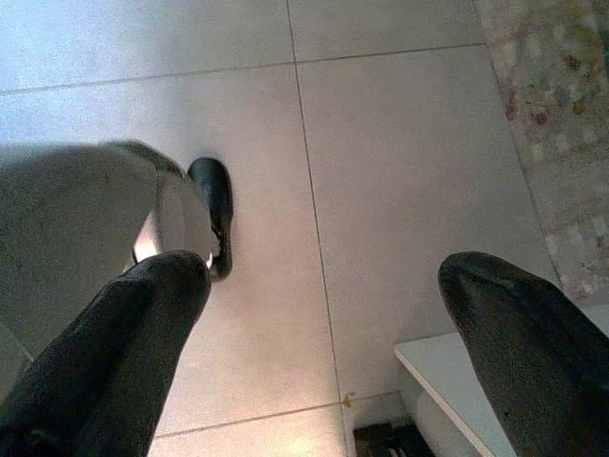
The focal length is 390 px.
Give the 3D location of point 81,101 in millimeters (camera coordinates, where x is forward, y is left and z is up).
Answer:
(587, 343, 187)

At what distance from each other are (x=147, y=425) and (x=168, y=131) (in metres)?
0.59

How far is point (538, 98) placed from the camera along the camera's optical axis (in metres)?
0.68

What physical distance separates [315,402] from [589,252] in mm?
580

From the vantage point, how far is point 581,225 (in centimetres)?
70.5

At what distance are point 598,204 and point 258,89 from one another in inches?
25.70

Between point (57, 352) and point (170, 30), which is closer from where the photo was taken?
point (57, 352)

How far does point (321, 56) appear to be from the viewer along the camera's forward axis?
623 millimetres

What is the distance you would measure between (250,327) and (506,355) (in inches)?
23.54

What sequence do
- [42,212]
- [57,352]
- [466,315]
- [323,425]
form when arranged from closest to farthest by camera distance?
[57,352]
[466,315]
[42,212]
[323,425]

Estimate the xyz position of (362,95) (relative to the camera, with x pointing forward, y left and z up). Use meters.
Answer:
(0.635, -0.097, 0.211)

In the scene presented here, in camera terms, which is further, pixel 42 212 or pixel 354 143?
pixel 354 143

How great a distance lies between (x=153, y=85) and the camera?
595 millimetres

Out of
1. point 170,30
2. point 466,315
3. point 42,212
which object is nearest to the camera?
point 466,315

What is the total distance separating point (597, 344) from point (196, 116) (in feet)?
2.01

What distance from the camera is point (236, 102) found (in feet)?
2.00

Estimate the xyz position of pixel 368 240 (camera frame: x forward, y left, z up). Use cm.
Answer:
(65.1, -11.1, -3.1)

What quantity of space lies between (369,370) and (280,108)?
1.565 ft

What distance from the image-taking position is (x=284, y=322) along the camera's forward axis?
2.117 feet

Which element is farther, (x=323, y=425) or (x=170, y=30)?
(x=323, y=425)

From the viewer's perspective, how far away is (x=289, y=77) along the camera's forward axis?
61.9cm

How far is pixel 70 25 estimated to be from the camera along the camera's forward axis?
1.894 ft

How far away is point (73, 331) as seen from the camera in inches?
2.55
